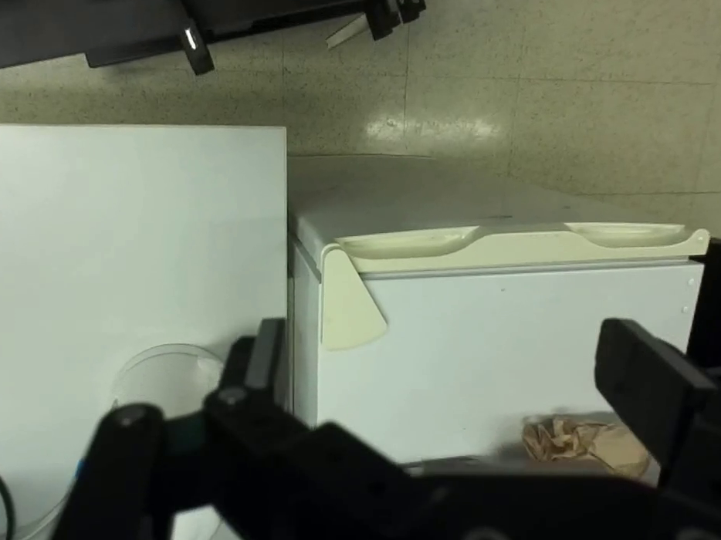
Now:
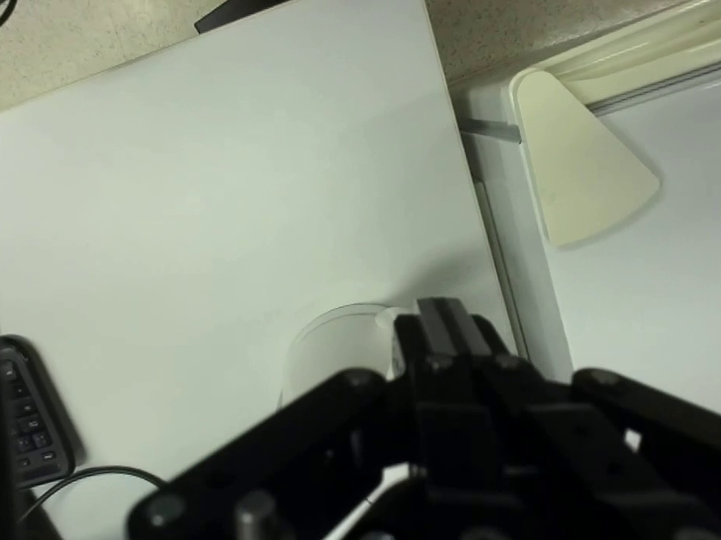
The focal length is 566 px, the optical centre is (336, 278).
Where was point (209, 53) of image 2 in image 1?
[120, 139]
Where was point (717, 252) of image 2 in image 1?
[412, 369]
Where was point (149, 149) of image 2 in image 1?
[46, 192]
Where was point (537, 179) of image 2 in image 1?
[324, 307]
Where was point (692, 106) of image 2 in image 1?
[414, 288]
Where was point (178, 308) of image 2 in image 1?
[33, 319]
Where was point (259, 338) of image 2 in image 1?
[97, 355]
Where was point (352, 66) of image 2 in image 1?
[225, 182]
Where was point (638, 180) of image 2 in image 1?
[379, 320]
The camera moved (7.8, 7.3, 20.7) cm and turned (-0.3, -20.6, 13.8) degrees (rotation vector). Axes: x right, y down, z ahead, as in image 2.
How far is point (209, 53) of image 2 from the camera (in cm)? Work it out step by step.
In image 1: (120, 139)
Lens distortion: small
With the camera's turn undone = (120, 139) rotated by (0.3, 20.6, -13.8) degrees = (307, 174)
Shift in y = 174 − 53 = 121 px
Pixels from centre = 174 − 278 = -104 px
Depth = (focal length × move down − pixels from centre × move ahead) ÷ shift = (566 × 7.3 − (-104) × 20.7) ÷ 121 = (4131.8 − (-2152.8)) ÷ 121 = 6284.6 ÷ 121 = 51.9 cm
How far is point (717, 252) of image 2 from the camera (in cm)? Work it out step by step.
In image 1: (412, 369)
Lens distortion: small
With the camera's turn undone = (412, 369) rotated by (0.3, 20.6, -13.8) degrees = (661, 328)
Shift in y = 328 − 252 = 76 px
Pixels from centre = 328 − 278 = 50 px
Depth = (focal length × move down − pixels from centre × move ahead) ÷ shift = (566 × 7.3 − 50 × 20.7) ÷ 76 = (4131.8 − 1035) ÷ 76 = 3096.8 ÷ 76 = 40.7 cm
